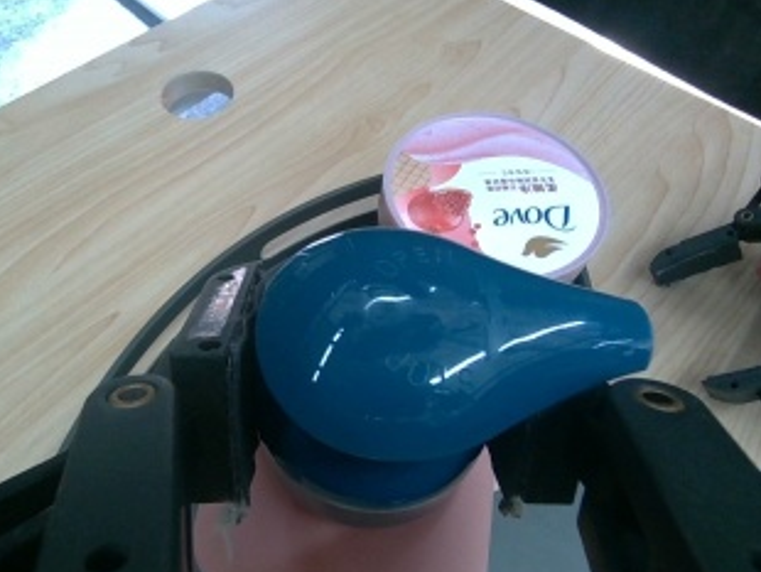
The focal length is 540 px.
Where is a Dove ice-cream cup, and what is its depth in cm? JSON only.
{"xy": [497, 195], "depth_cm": 22.6}
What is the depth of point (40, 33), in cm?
140.5
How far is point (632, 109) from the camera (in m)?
0.364
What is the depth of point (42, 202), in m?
0.315
